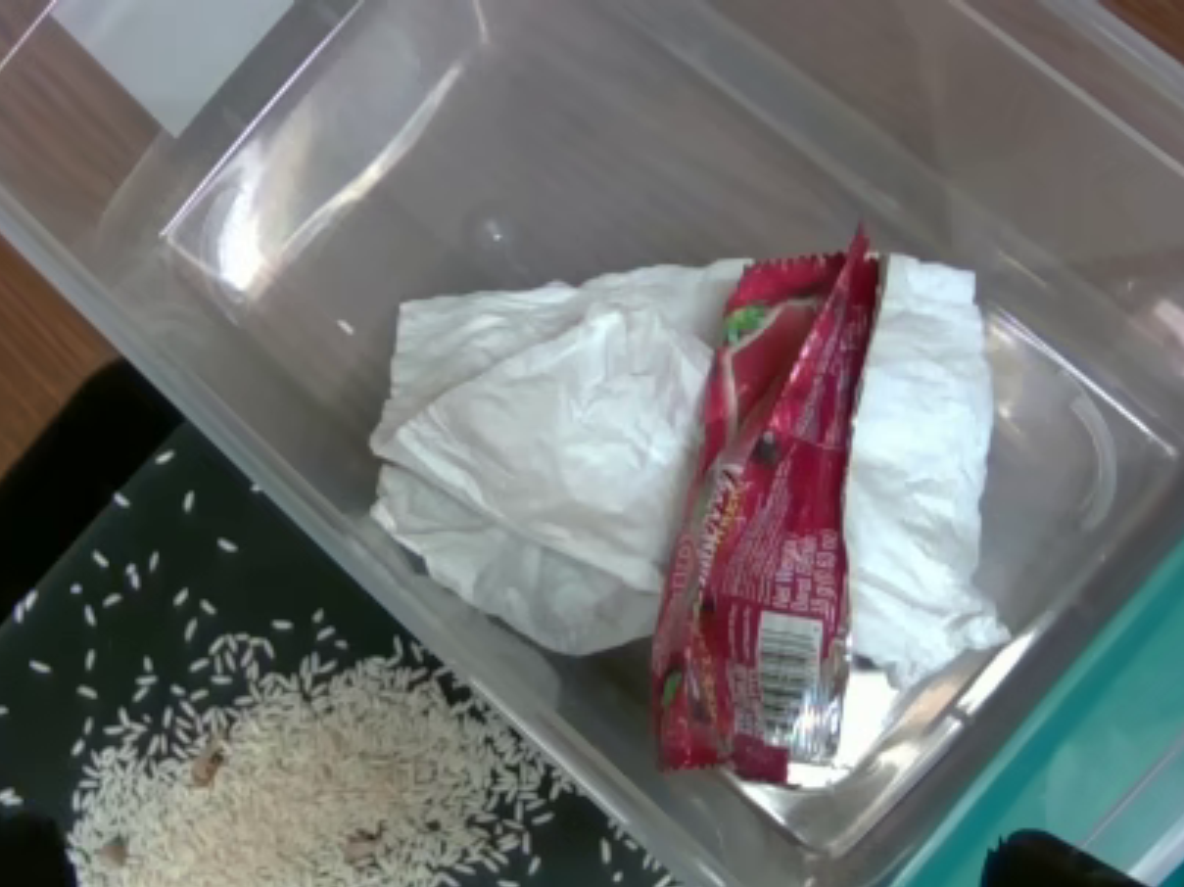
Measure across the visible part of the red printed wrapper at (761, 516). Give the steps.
Physical size ≈ 12.9 cm
Opposite edges: (740, 772), (782, 263)
Size in pixels = √((782 - 740)² + (772 - 263)²) = 511 px
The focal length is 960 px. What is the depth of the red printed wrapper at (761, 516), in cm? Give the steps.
Distance = focal length × physical size / size in pixels = 960 × 12.9 / 511 = 24.2 cm
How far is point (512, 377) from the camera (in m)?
0.24
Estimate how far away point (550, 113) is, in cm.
30.8
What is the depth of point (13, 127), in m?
0.24
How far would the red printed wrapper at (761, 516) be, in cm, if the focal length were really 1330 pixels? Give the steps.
Distance = focal length × physical size / size in pixels = 1330 × 12.9 / 511 = 33.6 cm
